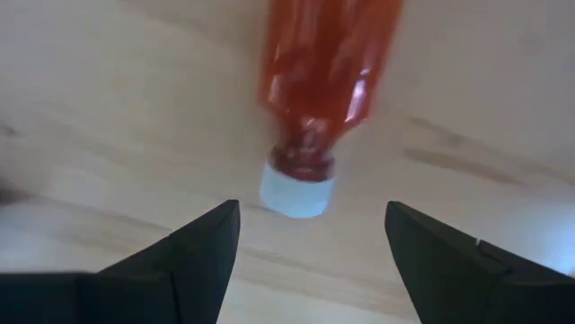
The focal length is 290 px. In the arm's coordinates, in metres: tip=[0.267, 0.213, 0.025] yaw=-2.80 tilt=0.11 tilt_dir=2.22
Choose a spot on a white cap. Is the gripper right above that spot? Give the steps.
White cap: pixel (296, 198)
Going straight down, the gripper lands at: (313, 204)
Gap right in the picture ≈ -0.006 m
Gap up in the picture ≈ 0.003 m
Picture right, in the arm's axes = (cos(yaw), sin(yaw)) = (cos(-2.80), sin(-2.80)) = (-0.942, -0.335)
Picture up, in the arm's axes = (-sin(yaw), cos(yaw)) = (0.335, -0.942)
Move = gap right · picture right + gap up · picture up = -0.006 · (-0.942, -0.335) + 0.003 · (0.335, -0.942) = (0.007, -0.001) m
Goal = tip + move = (0.267, 0.213) + (0.007, -0.001) = (0.274, 0.212) m
Length of the move = √(0.007² + (-0.001)²) = 0.007 m
Lined up (within 0.02 m)? 0.007 < 0.02, so yes
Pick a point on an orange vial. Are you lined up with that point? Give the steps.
Orange vial: pixel (330, 35)
Going straight down, the gripper lands at: (313, 204)
Gap right in the picture ≈ 0.002 m
Gap up in the picture ≈ 0.061 m
Picture right, in the arm's axes = (cos(yaw), sin(yaw)) = (cos(-2.80), sin(-2.80)) = (-0.942, -0.335)
Picture up, in the arm's axes = (-sin(yaw), cos(yaw)) = (0.335, -0.942)
Move = gap right · picture right + gap up · picture up = 0.002 · (-0.942, -0.335) + 0.061 · (0.335, -0.942) = (0.019, -0.058) m
Goal = tip + move = (0.267, 0.213) + (0.019, -0.058) = (0.286, 0.155) m
Length of the move = √(0.019² + (-0.058)²) = 0.061 m
Lined up (within 0.02 m)? 0.061 ≥ 0.02, so no
